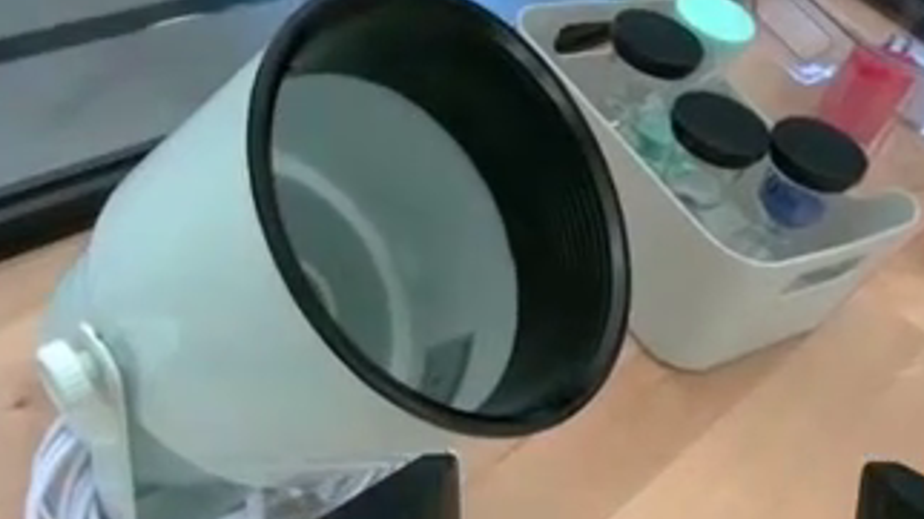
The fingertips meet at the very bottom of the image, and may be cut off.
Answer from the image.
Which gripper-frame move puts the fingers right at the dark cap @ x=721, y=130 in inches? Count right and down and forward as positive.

[2.2, -0.1, 12.3]

